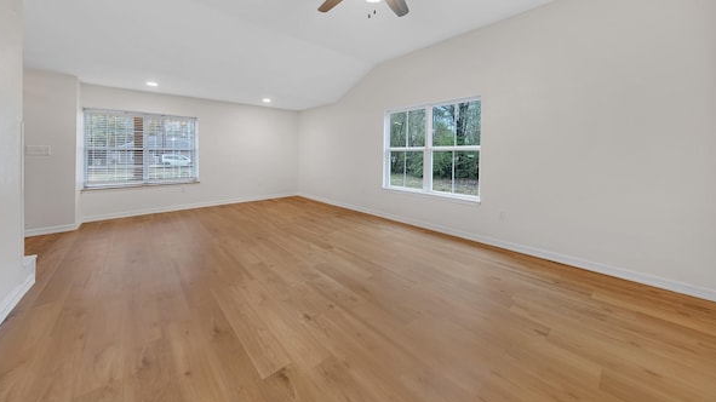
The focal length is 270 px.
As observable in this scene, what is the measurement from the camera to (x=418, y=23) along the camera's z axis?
3.37m

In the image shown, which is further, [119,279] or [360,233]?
[360,233]

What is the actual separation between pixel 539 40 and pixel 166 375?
14.1ft

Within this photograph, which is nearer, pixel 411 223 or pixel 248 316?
pixel 248 316

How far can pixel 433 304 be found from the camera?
2.14 metres

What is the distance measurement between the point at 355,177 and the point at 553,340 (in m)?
4.38

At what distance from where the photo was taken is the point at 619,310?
6.83 ft

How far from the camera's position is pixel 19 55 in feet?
6.79

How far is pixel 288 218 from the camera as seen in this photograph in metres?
4.90

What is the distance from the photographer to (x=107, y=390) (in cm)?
128

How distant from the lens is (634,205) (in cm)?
253

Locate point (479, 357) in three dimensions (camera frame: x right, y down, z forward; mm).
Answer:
(692, 898, 1571)

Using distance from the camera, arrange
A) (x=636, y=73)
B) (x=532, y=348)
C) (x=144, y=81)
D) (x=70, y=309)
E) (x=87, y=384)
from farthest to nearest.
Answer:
(x=144, y=81) > (x=636, y=73) > (x=70, y=309) > (x=532, y=348) > (x=87, y=384)

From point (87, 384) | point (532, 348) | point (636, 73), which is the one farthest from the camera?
point (636, 73)

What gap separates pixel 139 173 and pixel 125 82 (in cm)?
166

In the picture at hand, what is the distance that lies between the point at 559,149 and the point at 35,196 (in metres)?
6.80

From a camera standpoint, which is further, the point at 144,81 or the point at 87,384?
the point at 144,81

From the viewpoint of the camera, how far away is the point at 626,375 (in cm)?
145

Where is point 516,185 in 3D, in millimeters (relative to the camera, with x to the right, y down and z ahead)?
(1904, -186, 3278)

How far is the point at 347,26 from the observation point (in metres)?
3.48

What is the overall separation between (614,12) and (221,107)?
6414 mm

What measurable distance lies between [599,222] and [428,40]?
305 centimetres

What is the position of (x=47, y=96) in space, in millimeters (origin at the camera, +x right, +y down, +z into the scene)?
(-4446, -1505, 3806)
